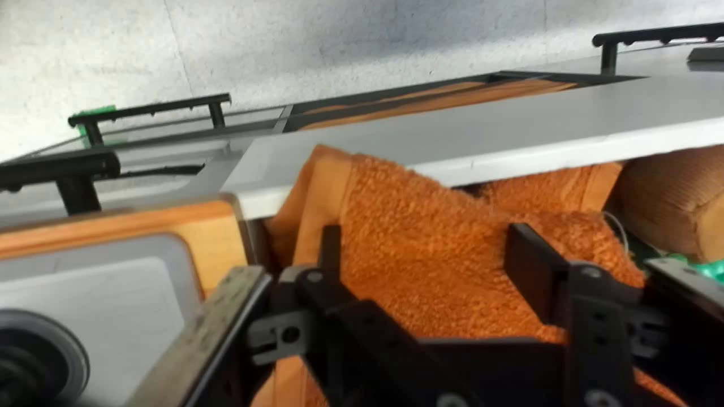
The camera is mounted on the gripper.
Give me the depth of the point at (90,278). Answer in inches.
6.0 in
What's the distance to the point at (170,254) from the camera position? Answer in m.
0.157 m
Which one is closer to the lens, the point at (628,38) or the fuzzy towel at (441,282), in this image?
the fuzzy towel at (441,282)
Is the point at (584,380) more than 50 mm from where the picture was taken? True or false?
true
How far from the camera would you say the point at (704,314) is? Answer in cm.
9.6 cm
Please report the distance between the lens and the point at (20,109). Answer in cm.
68.9 cm
